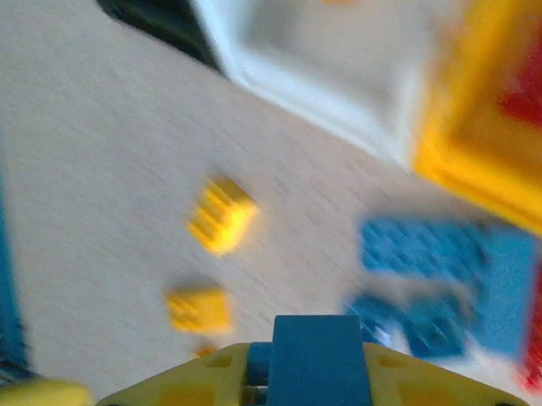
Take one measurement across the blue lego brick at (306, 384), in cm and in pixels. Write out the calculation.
Physical size ≈ 1.9 cm
Endpoints: (270, 384), (368, 384)
Size in pixels = 368 - 270 = 98 px
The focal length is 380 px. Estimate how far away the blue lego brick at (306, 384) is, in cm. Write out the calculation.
Distance = focal length * physical size / size in pixels = 380 * 1.9 / 98 = 7.4 cm
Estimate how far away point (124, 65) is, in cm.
31.3
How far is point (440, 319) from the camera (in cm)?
20.6
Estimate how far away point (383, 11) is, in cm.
20.5
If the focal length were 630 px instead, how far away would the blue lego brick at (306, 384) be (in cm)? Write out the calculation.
Distance = focal length * physical size / size in pixels = 630 * 1.9 / 98 = 12.2 cm
